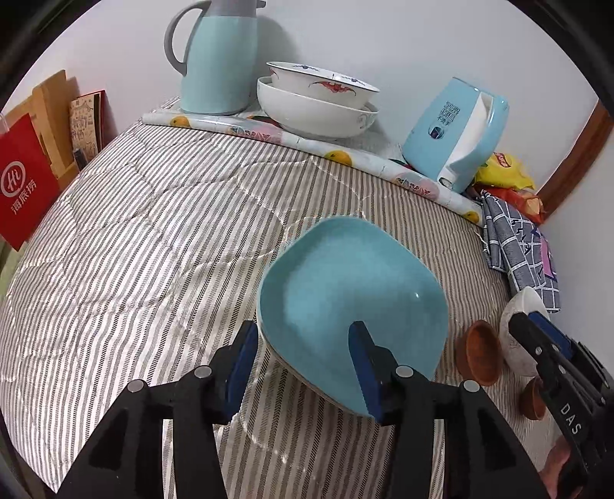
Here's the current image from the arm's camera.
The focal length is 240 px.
Looking at this photo, what's the depth of the point at (355, 394)? Answer: 0.134 m
What is the depth value of the point at (321, 204)? Answer: 0.258 m
What depth would a depth sensor at the camera report for the point at (487, 213)? Answer: 0.298 m
From this vantage point, how far off is the point at (260, 249)? Answer: 0.208 m
